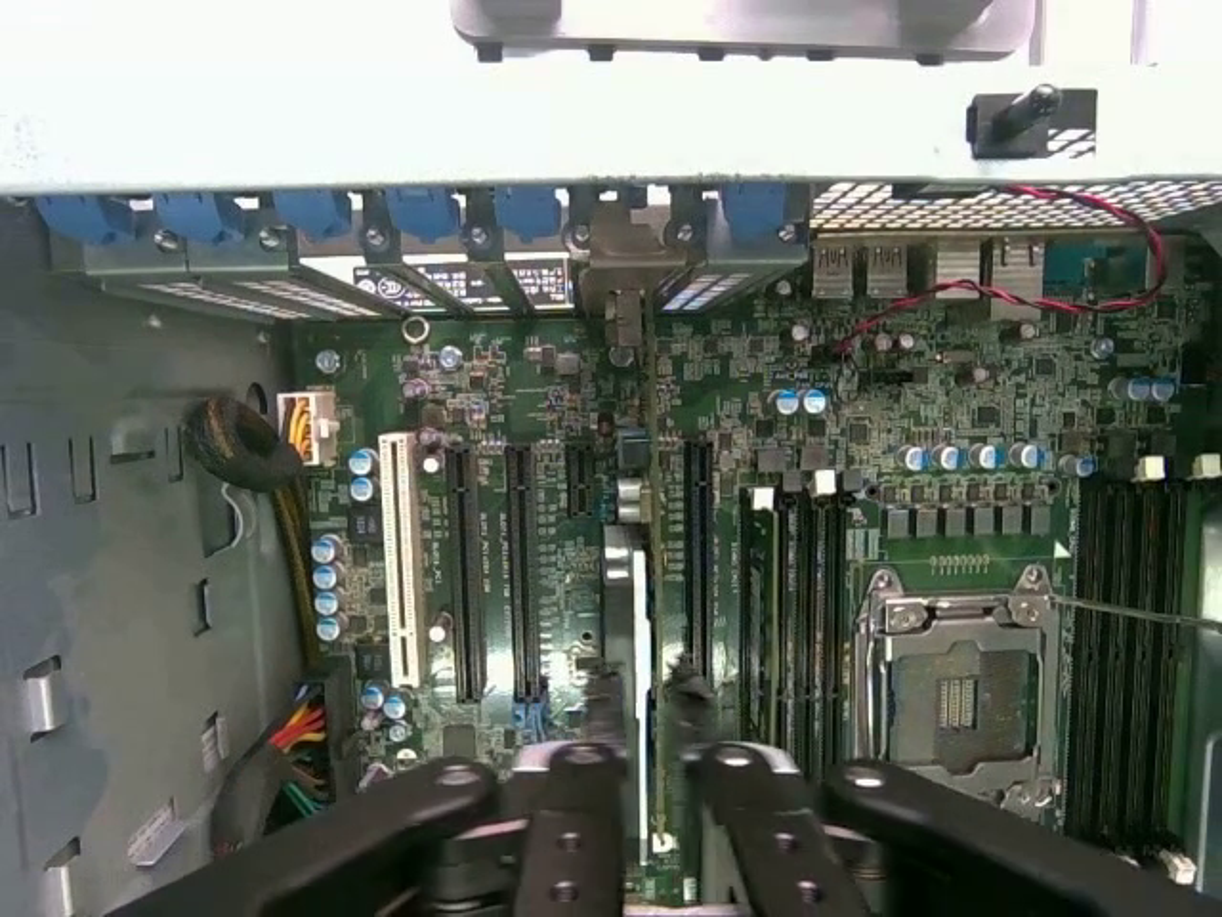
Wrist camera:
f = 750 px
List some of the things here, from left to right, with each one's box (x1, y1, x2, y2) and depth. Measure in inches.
1. blue plastic clip: [34, 195, 136, 246]; 5.3 in
2. blue plastic clip: [155, 193, 244, 245]; 5.3 in
3. black cable bundle: [185, 395, 321, 665]; 7.7 in
4. blue plastic clip: [273, 189, 351, 241]; 5.4 in
5. green motherboard: [292, 262, 1212, 904]; 10.4 in
6. white pci slot: [378, 434, 424, 688]; 9.8 in
7. blue plastic clip: [384, 187, 460, 243]; 5.4 in
8. black ram slot: [447, 447, 487, 703]; 10.4 in
9. blue plastic clip: [495, 185, 561, 243]; 5.4 in
10. black ram slot: [504, 447, 542, 703]; 10.1 in
11. black ram slot: [565, 445, 596, 518]; 10.1 in
12. black ram slot: [684, 443, 716, 682]; 10.4 in
13. blue plastic clip: [720, 181, 787, 243]; 5.5 in
14. black ram slot: [739, 489, 768, 741]; 10.5 in
15. black ram slot: [771, 495, 810, 757]; 10.5 in
16. black ram slot: [790, 495, 821, 776]; 10.7 in
17. black ram slot: [806, 497, 850, 779]; 10.5 in
18. silver capacitor: [895, 445, 926, 472]; 10.2 in
19. silver capacitor: [1008, 441, 1041, 470]; 10.2 in
20. black ram slot: [1065, 481, 1186, 856]; 10.6 in

